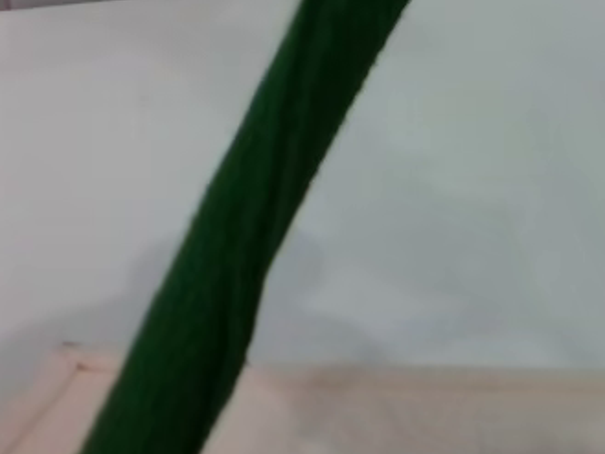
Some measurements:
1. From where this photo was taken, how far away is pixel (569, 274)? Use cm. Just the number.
50.3
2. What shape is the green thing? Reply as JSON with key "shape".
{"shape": "long strip"}
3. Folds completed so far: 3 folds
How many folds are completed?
3 folds
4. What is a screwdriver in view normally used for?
No screwdriver is in view.
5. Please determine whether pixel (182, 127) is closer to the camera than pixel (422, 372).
No.
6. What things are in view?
A long dark green fabric-like strip, a pale grey-white surface, and a pinkish-beige area along the bottom.
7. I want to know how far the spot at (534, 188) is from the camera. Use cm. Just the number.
56.8
